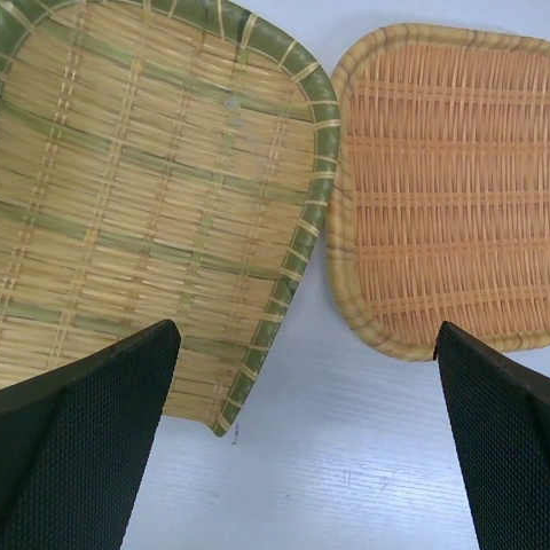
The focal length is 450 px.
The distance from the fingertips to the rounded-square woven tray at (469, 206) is 176 mm.
